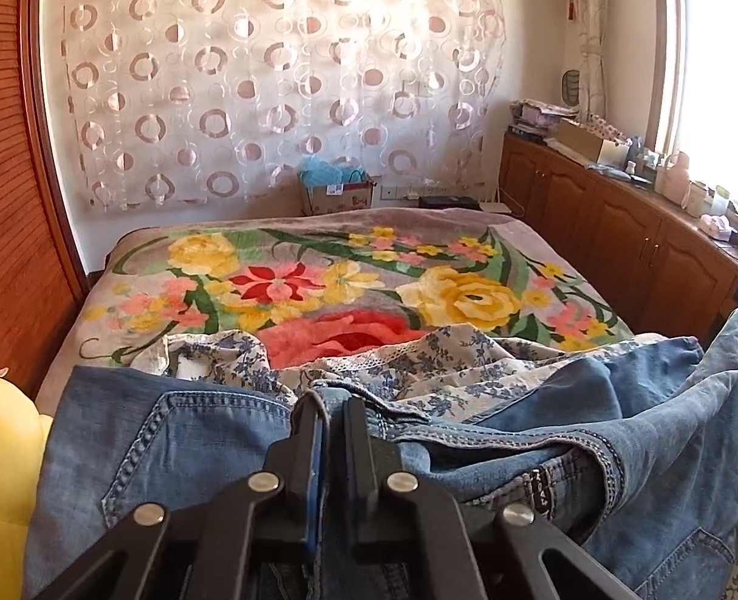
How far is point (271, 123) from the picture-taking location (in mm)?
1586

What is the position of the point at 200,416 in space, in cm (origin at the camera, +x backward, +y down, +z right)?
(-19.1, 6.7, -9.6)

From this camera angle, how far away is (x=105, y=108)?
4.119ft

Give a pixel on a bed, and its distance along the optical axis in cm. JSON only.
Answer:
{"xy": [541, 264], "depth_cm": 110.2}

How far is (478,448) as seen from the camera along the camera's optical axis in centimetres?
12.5

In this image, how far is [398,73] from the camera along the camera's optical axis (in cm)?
160.0

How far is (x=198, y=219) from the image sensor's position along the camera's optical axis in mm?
1731

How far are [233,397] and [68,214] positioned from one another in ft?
6.617

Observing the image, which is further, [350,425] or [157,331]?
[157,331]

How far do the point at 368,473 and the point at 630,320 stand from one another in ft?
5.468

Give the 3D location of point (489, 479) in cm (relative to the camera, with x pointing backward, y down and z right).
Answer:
(-11.3, 6.1, 4.3)

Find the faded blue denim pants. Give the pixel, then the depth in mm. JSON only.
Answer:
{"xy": [158, 443], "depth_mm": 173}

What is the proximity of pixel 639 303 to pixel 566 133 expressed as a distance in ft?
2.917

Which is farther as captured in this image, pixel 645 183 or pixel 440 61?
pixel 440 61

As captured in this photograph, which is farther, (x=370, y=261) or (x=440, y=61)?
(x=440, y=61)

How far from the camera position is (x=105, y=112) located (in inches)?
49.94

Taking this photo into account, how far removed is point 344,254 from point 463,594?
3.360 ft

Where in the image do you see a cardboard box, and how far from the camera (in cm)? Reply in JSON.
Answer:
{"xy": [338, 191], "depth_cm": 165.9}

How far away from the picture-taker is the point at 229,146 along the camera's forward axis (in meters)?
1.583

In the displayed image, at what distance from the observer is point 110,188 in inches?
58.44
